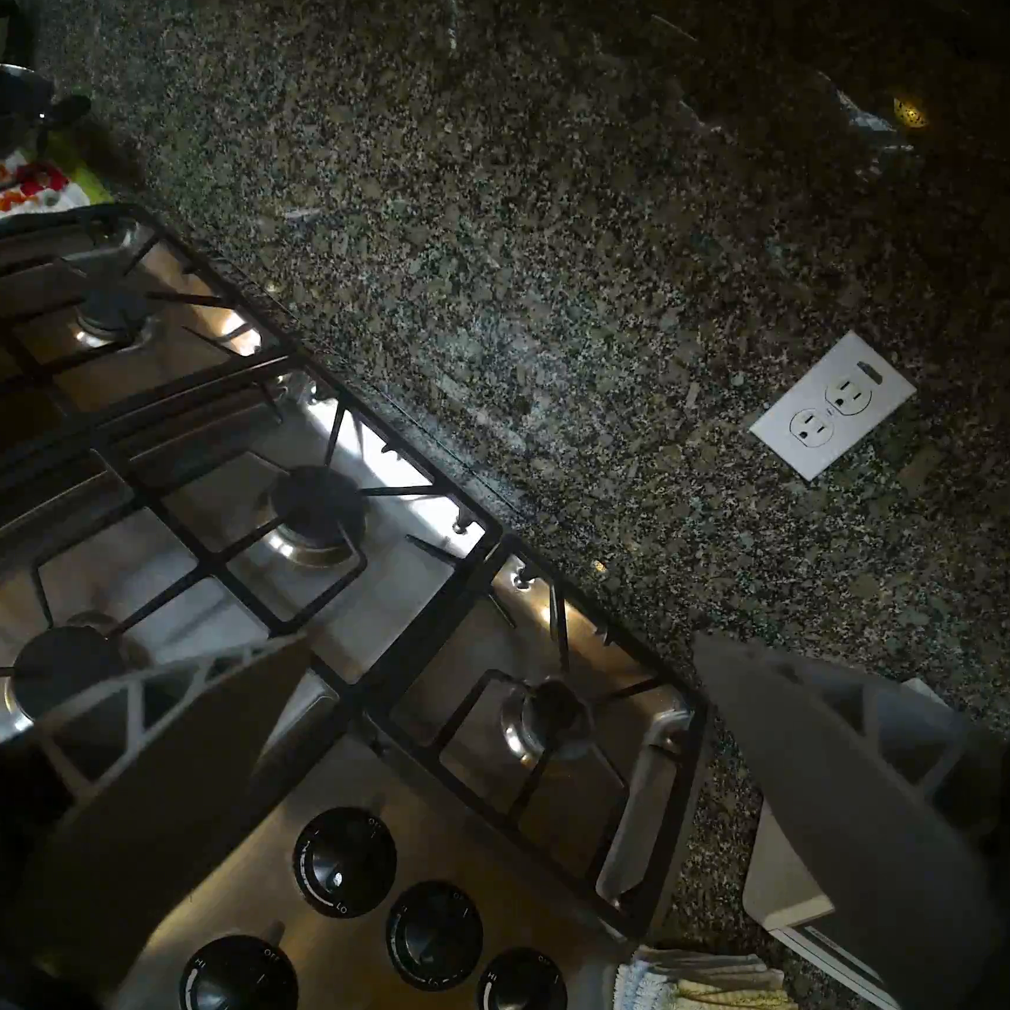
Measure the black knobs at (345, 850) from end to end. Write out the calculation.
Real size ≈ 6.8 cm
Opposite edges: (345, 807), (345, 918)
Size in the image = 918 − 807 = 111 px
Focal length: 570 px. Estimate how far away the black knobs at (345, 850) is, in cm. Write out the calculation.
Depth = focal length × real size / size in the image = 570 × 6.8 / 111 = 34.9 cm
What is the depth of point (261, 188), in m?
0.608
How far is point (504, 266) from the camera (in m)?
0.520
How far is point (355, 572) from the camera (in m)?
0.471
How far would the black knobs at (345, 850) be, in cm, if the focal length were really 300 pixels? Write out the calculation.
Depth = focal length × real size / size in the image = 300 × 6.8 / 111 = 18.4 cm
